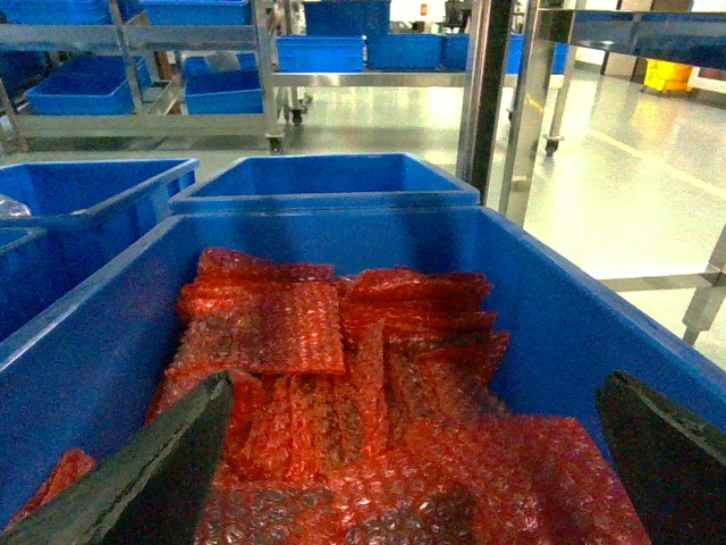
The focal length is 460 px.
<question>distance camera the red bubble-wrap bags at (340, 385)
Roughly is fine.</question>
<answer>14 in.</answer>
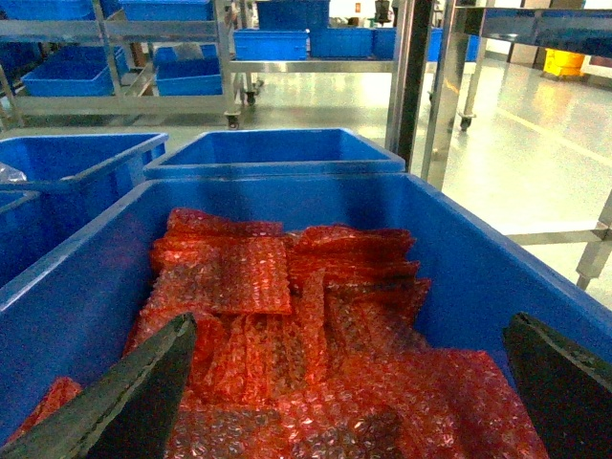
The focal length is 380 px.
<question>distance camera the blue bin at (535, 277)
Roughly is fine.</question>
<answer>10 in.</answer>
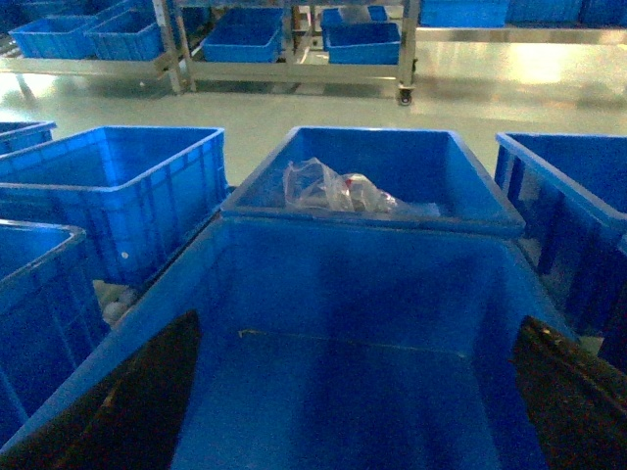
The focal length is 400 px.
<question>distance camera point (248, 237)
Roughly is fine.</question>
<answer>18 in.</answer>
